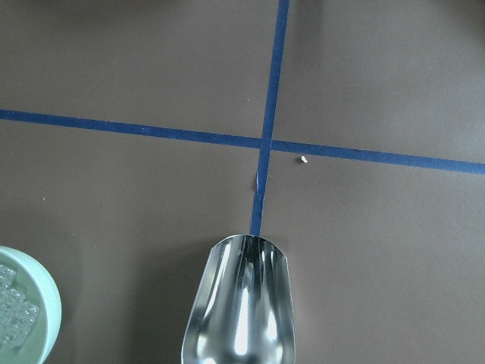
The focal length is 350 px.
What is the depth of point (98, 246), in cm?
35.0
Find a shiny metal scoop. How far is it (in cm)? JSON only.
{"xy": [245, 273], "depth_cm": 32.3}
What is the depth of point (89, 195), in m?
0.352
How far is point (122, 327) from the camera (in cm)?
34.7
